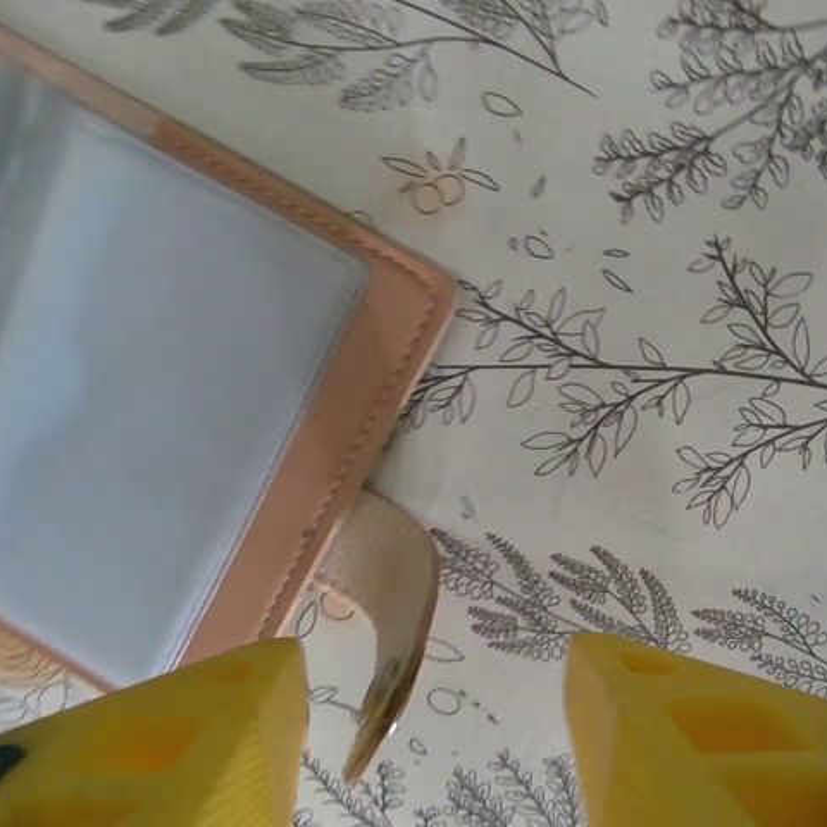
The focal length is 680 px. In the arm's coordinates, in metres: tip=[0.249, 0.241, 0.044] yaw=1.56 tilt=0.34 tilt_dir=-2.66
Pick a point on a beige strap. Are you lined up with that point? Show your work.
Beige strap: at (379, 567)
Where the gripper would land: (443, 648)
Offset right in the image ≈ -0.014 m
Offset up in the image ≈ 0.004 m
Image right, in the arm's axes = (cos(yaw), sin(yaw)) = (cos(1.56), sin(1.56)) = (0.011, 1.000)
Image up, in the arm's axes = (-sin(yaw), cos(yaw)) = (-1.000, 0.011)
Move = offset right × image right + offset up × image up = -0.014 × (0.011, 1.000) + 0.004 × (-1.000, 0.011) = (-0.004, -0.014) m
Target = tip + move = (0.249, 0.241) + (-0.004, -0.014) = (0.245, 0.227) m
Distance to move = √((-0.004)² + (-0.014)²) = 0.015 m
Lined up (within 0.02 m)? 0.015 < 0.02, so yes
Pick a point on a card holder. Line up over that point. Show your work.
Card holder: at (150, 360)
Where the gripper would land: (443, 648)
Offset right in the image ≈ -0.057 m
Offset up in the image ≈ 0.041 m
Image right, in the arm's axes = (cos(yaw), sin(yaw)) = (cos(1.56), sin(1.56)) = (0.011, 1.000)
Image up, in the arm's axes = (-sin(yaw), cos(yaw)) = (-1.000, 0.011)
Move = offset right × image right + offset up × image up = -0.057 × (0.011, 1.000) + 0.041 × (-1.000, 0.011) = (-0.042, -0.057) m
Target = tip + move = (0.249, 0.241) + (-0.042, -0.057) = (0.207, 0.184) m
Distance to move = √((-0.042)² + (-0.057)²) = 0.071 m
Lined up before the move (within 0.02 m)? 0.071 ≥ 0.02, so no
